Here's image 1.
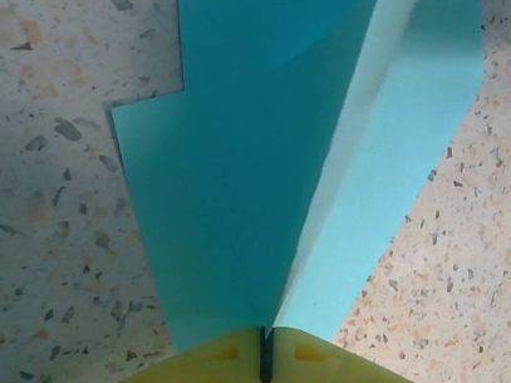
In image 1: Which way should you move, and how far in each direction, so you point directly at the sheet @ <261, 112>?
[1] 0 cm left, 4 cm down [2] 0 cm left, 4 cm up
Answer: [2]
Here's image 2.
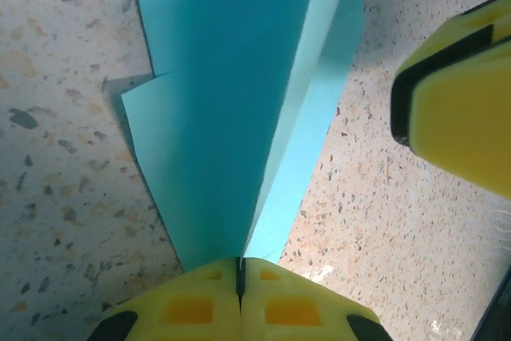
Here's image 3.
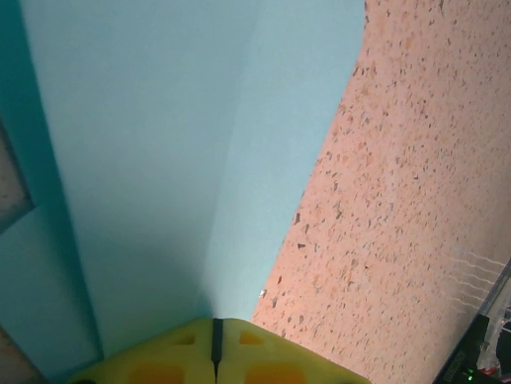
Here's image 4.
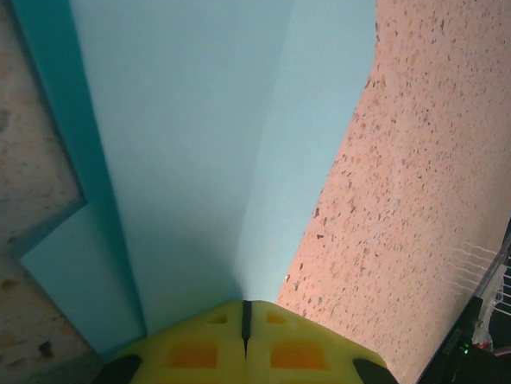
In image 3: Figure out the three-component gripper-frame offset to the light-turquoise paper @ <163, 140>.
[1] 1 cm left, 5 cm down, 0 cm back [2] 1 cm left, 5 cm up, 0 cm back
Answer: [2]
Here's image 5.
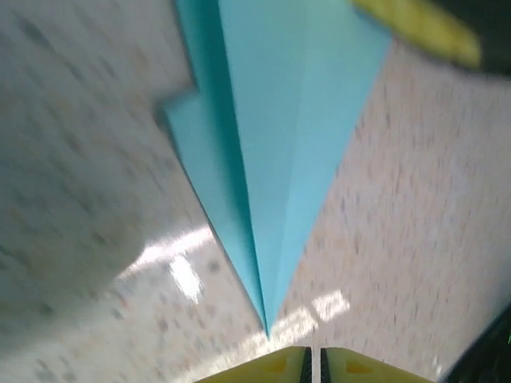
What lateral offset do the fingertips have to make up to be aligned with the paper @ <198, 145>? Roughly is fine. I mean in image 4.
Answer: 1 cm left
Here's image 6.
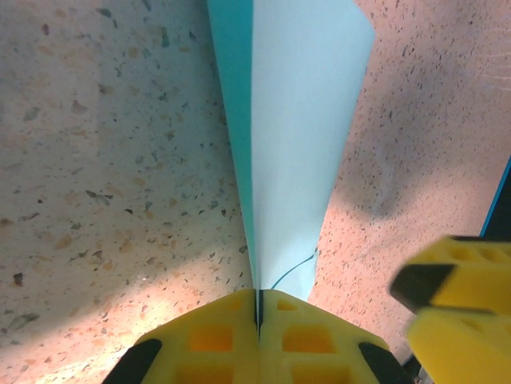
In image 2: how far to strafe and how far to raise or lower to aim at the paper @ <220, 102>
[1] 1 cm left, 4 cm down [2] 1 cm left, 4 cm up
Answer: [2]
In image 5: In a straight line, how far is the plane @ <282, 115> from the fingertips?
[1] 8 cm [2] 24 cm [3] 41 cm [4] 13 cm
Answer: [1]
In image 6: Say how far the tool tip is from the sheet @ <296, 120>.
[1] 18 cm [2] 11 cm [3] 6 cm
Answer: [3]
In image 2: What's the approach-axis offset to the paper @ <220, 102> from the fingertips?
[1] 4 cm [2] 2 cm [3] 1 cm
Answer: [2]
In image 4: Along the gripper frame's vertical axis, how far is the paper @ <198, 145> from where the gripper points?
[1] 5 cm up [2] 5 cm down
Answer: [1]
